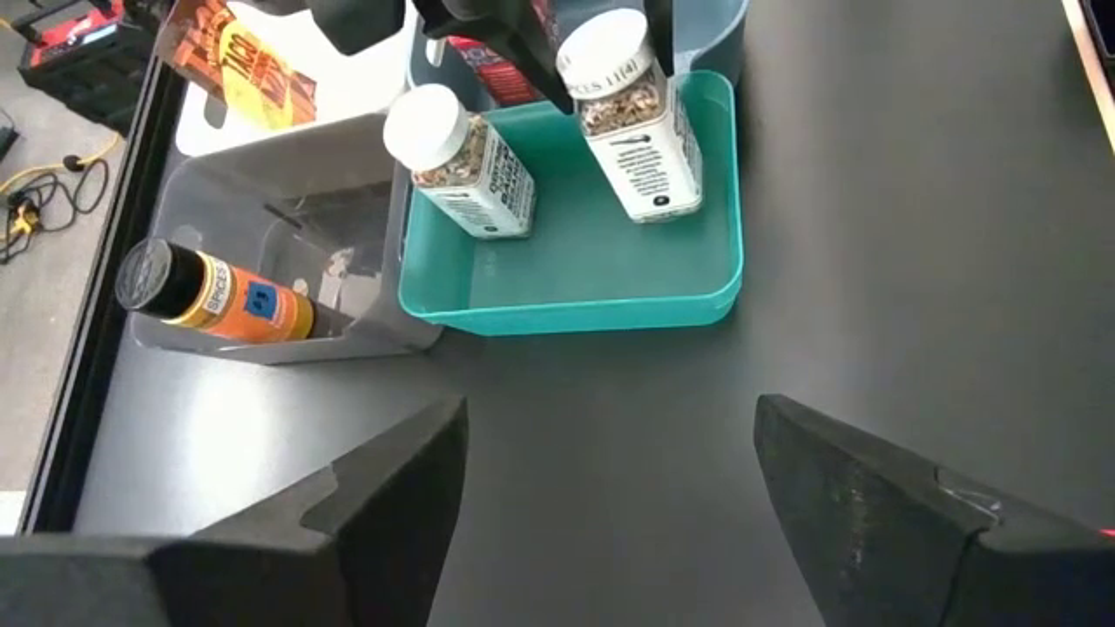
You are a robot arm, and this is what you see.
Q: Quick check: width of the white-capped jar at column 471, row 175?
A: 5.4 centimeters.
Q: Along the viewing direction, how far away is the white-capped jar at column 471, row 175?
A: 30.5 centimeters.
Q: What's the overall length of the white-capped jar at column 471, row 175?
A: 11.1 centimeters.
